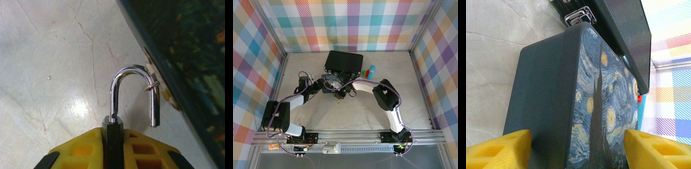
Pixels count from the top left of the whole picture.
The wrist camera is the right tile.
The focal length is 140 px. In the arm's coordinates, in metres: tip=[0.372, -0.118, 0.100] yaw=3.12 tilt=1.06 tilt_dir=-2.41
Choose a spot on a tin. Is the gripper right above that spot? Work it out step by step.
Tin: pixel (546, 105)
Going straight down, the gripper lands at: (577, 137)
Offset right in the picture ~ -0.011 m
Offset up in the picture ~ 0.022 m
Picture right, in the arm's axes = (cos(yaw), sin(yaw)) = (cos(3.12), sin(3.12)) = (-1.000, 0.022)
Picture up, in the arm's axes = (-sin(yaw), cos(yaw)) = (-0.022, -1.000)
Move = offset right * picture right + offset up * picture up = -0.011 * (-1.000, 0.022) + 0.022 * (-0.022, -1.000) = (0.011, -0.022) m
Target = tip + move = (0.372, -0.118) + (0.011, -0.022) = (0.383, -0.140) m
Length of the move = sqrt(0.011**2 + (-0.022)**2) = 0.025 m
Lined up (within 0.02 m)? 0.025 >= 0.02, so no
